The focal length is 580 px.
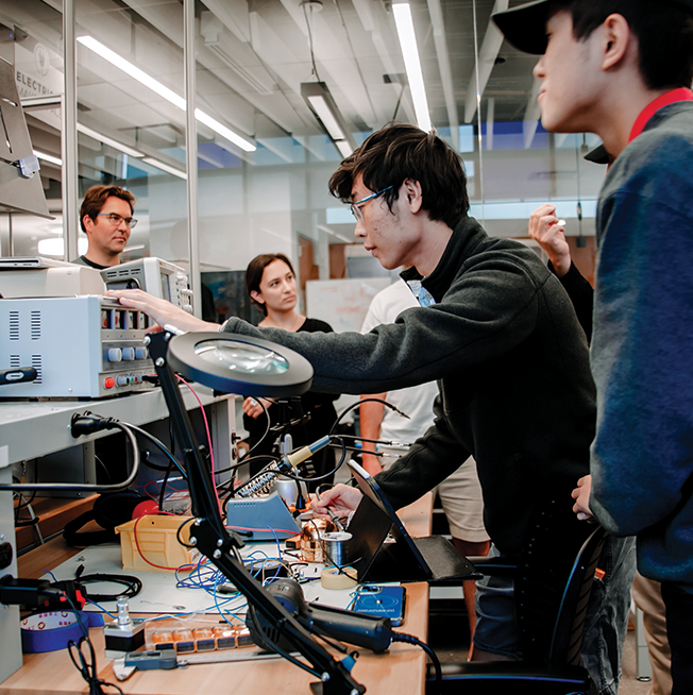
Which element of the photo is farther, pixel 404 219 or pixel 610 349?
pixel 404 219

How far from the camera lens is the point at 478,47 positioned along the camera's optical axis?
4.14 m

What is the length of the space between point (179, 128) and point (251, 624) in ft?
14.4

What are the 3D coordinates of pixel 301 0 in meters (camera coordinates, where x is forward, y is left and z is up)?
(4.12, 0.32, 2.46)

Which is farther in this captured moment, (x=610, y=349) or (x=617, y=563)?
(x=617, y=563)

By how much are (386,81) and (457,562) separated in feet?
13.2

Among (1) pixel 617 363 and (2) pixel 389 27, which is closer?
(1) pixel 617 363

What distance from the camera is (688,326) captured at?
590mm

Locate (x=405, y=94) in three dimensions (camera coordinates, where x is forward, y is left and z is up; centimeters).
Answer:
(435, -44, 190)

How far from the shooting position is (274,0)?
164 inches

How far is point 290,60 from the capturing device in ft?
14.5

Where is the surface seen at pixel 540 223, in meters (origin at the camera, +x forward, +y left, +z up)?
(1.74, -0.58, 0.37)

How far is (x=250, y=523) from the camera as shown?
132 centimetres

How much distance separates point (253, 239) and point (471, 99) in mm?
1886

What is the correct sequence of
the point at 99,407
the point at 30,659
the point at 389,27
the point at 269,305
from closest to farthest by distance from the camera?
1. the point at 30,659
2. the point at 99,407
3. the point at 269,305
4. the point at 389,27

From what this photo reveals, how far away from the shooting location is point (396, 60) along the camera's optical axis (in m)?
4.25

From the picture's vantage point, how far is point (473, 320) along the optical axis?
3.14 ft

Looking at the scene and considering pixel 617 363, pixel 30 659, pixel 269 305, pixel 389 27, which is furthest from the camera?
pixel 389 27

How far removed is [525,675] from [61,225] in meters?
3.49

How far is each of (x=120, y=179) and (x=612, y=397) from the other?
4.28 metres

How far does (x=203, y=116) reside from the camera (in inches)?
176

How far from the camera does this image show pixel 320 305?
168 inches

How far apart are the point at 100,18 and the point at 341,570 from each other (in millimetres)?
4402
